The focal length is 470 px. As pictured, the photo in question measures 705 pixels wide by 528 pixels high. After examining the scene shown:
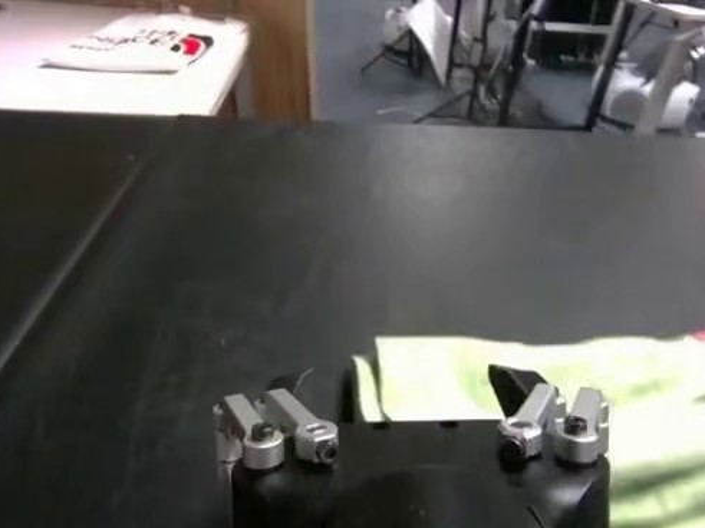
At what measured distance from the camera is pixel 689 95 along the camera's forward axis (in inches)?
95.94

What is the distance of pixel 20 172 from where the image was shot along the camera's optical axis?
1.616ft

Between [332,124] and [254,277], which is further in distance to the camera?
[332,124]

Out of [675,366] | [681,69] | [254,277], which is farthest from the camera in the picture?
[681,69]

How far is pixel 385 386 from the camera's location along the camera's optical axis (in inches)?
11.22

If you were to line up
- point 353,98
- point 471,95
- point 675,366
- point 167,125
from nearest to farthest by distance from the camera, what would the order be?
1. point 675,366
2. point 167,125
3. point 471,95
4. point 353,98

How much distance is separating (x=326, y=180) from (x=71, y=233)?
0.778ft

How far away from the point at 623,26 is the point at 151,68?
2.19 m

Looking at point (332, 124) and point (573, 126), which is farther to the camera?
point (573, 126)

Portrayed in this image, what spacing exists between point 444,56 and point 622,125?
121.5 centimetres

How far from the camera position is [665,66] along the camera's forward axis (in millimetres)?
1580

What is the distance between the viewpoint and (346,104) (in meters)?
2.80

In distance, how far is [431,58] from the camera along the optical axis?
300.6 cm

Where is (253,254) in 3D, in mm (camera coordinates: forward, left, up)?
(401, 82, 8)

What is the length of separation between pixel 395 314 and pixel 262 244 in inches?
5.38

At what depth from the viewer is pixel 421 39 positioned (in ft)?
9.73

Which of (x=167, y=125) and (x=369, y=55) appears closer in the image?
(x=167, y=125)

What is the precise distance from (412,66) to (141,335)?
11.136 ft

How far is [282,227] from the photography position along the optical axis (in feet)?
1.42

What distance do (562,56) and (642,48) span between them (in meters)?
0.69

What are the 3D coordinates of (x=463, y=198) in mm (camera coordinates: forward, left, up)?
(484, -115, 68)

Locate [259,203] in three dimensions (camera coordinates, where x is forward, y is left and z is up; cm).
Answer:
(46.3, 8.9, 5.9)

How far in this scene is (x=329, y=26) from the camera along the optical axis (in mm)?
4191
